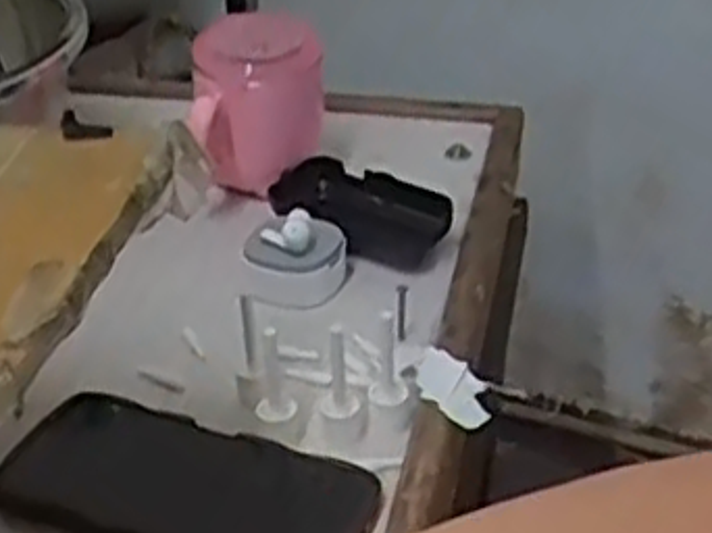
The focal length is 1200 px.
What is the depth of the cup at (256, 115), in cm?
74.8
